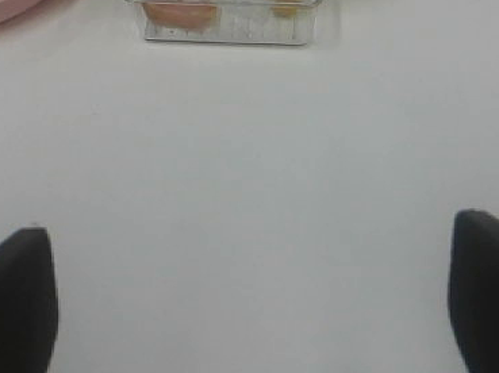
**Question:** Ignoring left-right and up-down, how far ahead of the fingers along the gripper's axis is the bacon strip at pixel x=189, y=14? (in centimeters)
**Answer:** 34.1 cm

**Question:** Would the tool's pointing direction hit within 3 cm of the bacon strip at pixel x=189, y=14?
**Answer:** no

